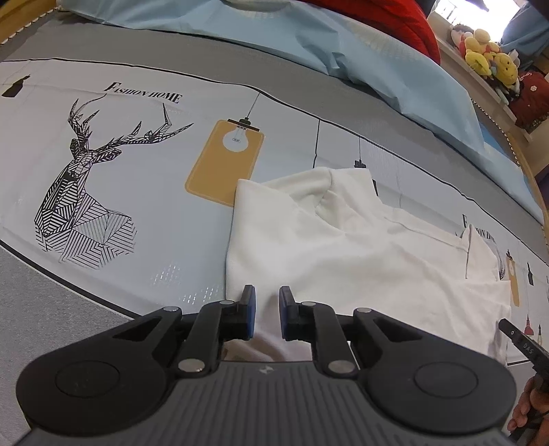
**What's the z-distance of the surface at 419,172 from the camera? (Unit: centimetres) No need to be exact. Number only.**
37

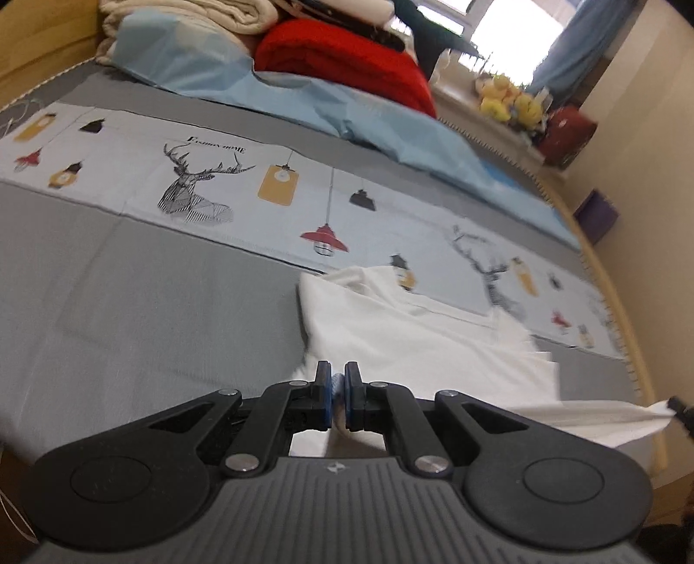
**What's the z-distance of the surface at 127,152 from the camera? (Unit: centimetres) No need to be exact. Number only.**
47

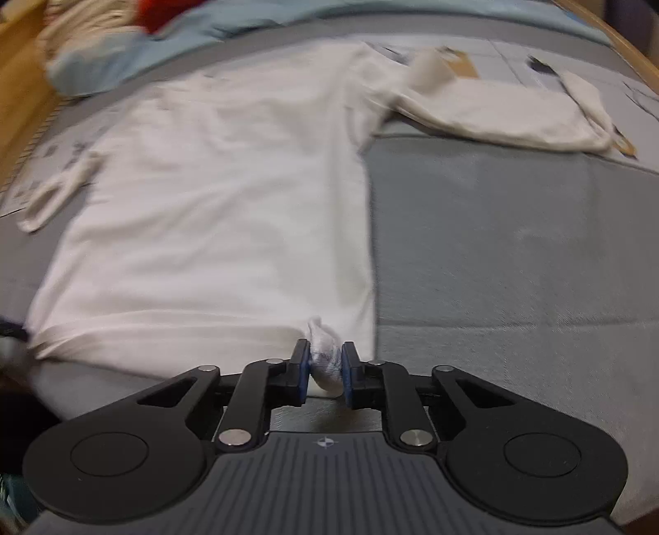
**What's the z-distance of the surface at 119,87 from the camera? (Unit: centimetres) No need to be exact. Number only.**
66

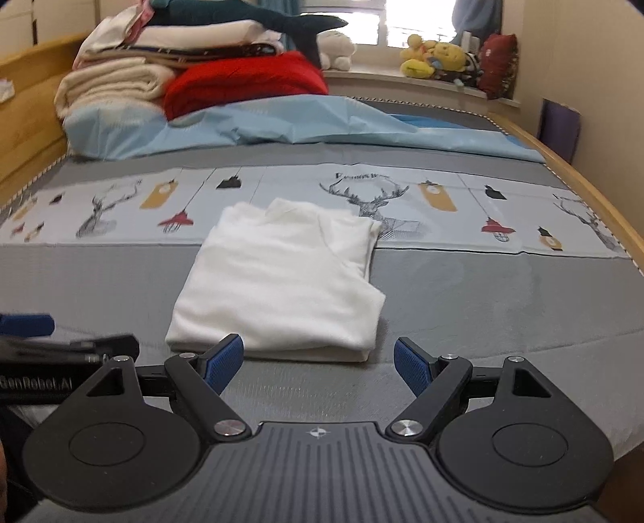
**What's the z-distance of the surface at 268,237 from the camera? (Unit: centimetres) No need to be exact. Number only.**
42

